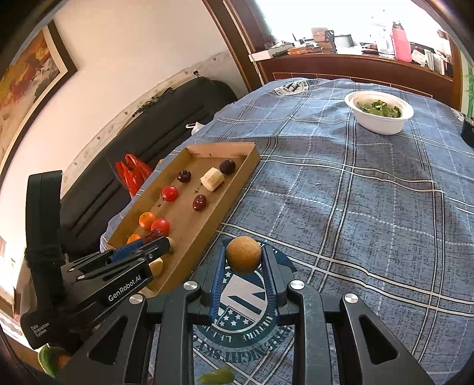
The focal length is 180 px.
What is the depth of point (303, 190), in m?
0.254
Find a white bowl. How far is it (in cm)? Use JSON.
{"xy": [379, 125], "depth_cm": 23.4}
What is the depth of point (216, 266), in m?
0.094
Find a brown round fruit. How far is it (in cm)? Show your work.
Position in the image: (242, 250)
Edge pixels: (243, 236), (243, 274)
Span in the image = 274 − 236 = 38 px
Actual span ≈ 2.5 cm
Depth = focal length × actual span ÷ span in the image = 180 × 2.5 ÷ 38 = 11.8 cm
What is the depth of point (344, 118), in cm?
31.8
